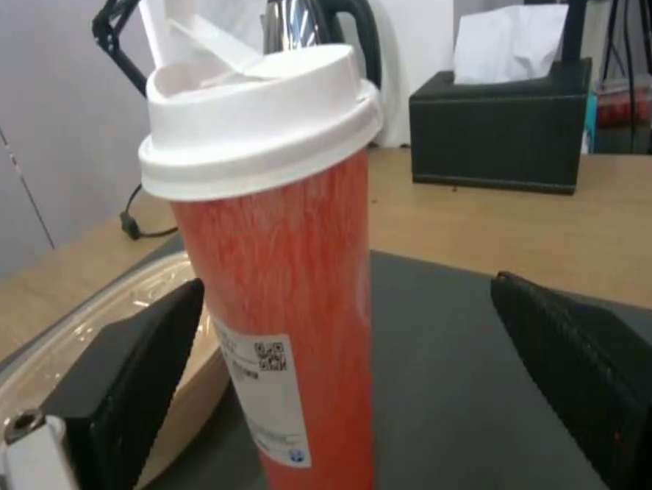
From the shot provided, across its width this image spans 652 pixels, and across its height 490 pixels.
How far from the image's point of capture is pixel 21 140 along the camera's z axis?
2.870 feet

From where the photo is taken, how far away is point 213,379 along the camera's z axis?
238 millimetres

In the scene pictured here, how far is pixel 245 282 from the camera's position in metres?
0.11

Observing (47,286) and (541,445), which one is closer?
(541,445)

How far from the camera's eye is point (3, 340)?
1.377ft

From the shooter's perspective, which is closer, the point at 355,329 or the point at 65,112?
the point at 355,329

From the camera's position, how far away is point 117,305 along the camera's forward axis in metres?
0.30

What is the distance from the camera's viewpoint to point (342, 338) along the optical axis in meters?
0.13

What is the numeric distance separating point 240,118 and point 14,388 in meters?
0.26

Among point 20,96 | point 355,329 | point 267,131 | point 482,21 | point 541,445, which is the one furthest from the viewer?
point 20,96

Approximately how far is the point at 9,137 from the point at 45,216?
167 mm

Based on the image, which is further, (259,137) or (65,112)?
(65,112)

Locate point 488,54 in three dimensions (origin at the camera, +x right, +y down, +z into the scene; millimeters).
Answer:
(212, -187, 474)

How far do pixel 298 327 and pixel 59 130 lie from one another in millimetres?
1081

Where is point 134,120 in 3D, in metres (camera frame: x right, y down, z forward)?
(-0.550, -0.268, 1.014)

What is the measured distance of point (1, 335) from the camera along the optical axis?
43.0 cm

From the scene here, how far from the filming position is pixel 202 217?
4.25 inches

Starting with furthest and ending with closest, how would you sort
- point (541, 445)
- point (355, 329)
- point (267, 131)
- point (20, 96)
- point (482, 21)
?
1. point (20, 96)
2. point (482, 21)
3. point (541, 445)
4. point (355, 329)
5. point (267, 131)

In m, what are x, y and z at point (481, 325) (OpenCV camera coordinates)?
(0.130, 0.051, 0.302)

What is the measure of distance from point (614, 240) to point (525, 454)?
23.0 cm

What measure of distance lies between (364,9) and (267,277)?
514mm

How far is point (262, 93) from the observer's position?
9.7cm

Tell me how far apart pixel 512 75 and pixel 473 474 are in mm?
388
